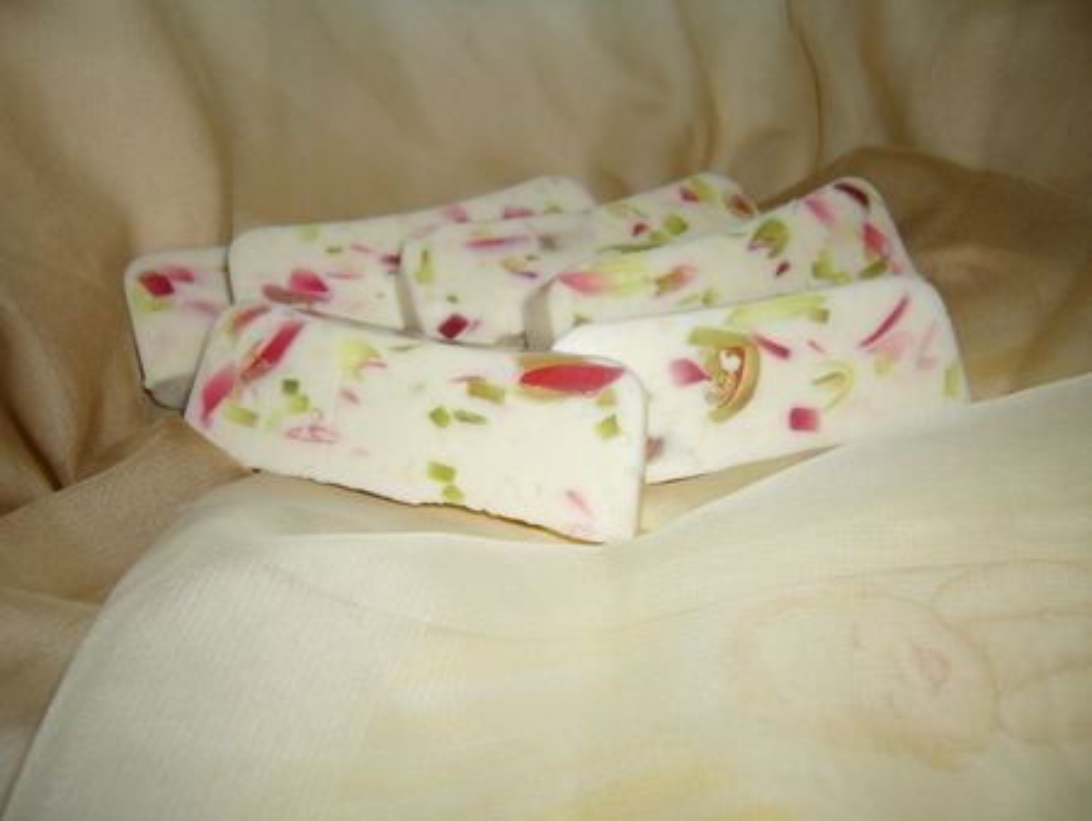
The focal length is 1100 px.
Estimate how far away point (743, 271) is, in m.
0.253
